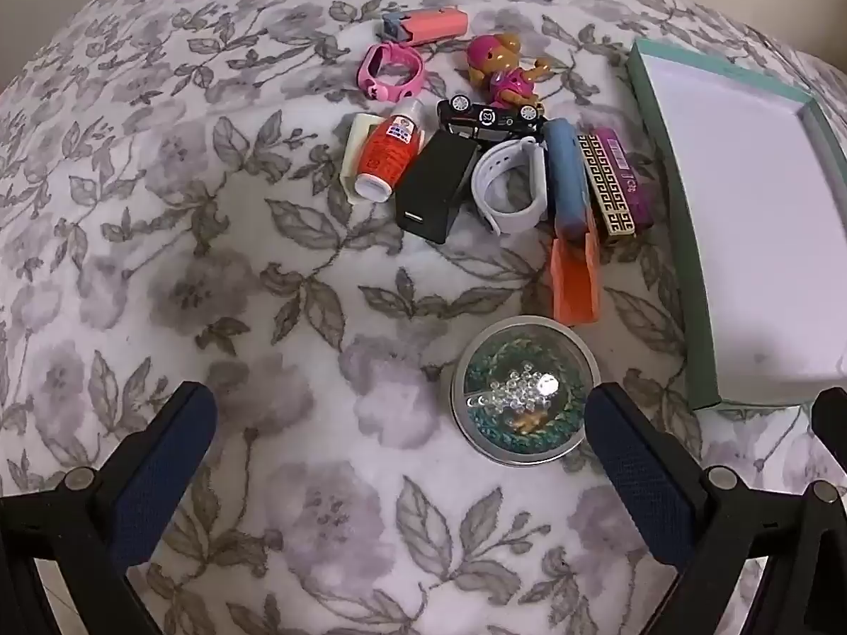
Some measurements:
[request] Say which is nearer to the lens: the pink watch or the glue bottle.
[reply] Looking at the pink watch and the glue bottle, the camera sits closer to the glue bottle.
[request] How wide should I open the fingers to get around the glue bottle?
[reply] The width of the glue bottle is 27 mm.
[request] I'd like to know the distance between the pink watch at <382, 54> and the glue bottle at <394, 144>.
[reply] As the crow flies, the pink watch at <382, 54> to the glue bottle at <394, 144> is 142 mm.
